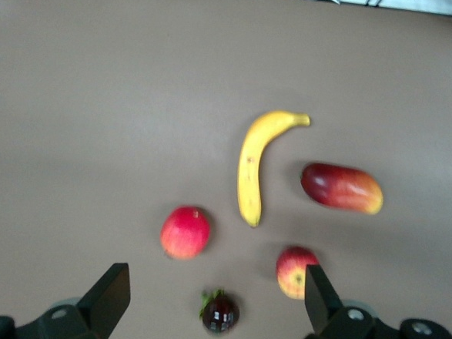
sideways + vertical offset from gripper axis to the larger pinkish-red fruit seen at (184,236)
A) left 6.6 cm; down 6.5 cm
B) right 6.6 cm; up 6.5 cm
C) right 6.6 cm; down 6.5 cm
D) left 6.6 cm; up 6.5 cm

A) left 6.6 cm; down 6.5 cm

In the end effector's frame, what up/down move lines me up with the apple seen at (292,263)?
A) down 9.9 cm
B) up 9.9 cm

A) down 9.9 cm

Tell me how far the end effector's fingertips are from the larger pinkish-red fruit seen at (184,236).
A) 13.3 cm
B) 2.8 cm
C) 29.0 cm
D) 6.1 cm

C) 29.0 cm

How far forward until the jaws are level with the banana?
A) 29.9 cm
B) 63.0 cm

A) 29.9 cm

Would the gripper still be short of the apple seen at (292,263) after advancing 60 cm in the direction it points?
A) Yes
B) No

B) No

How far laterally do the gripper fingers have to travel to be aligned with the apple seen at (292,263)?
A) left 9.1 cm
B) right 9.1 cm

B) right 9.1 cm

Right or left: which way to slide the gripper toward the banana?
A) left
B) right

B) right

